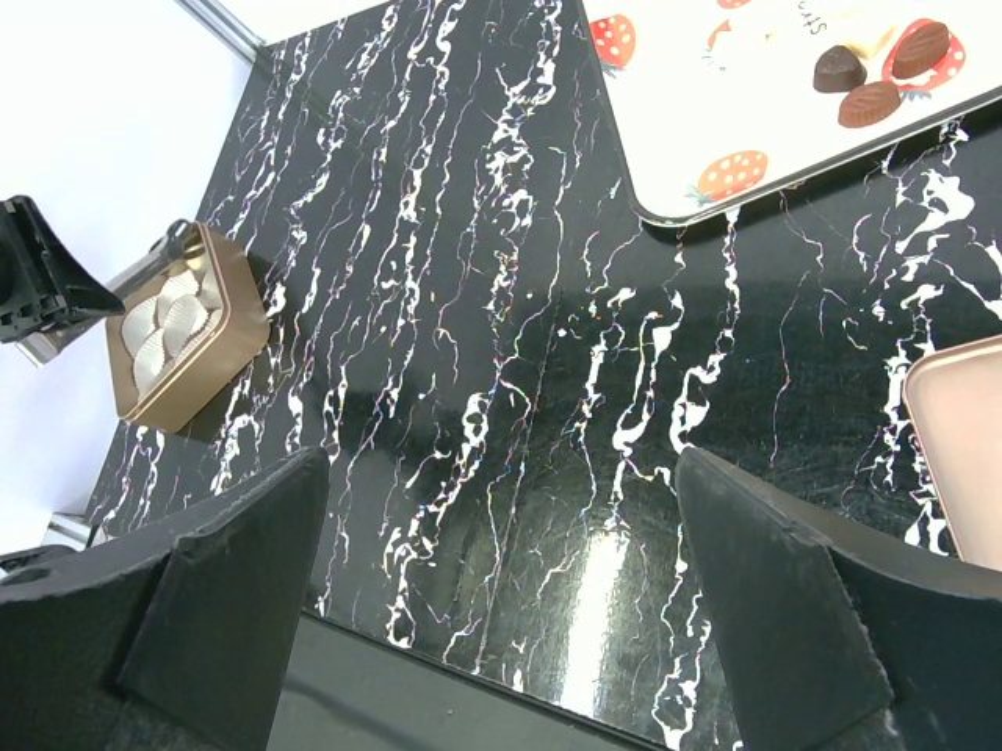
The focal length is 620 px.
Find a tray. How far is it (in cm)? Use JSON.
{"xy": [714, 102], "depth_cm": 47.1}
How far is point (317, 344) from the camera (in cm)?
62.2
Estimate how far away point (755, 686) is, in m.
0.104
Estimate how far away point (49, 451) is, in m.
0.769
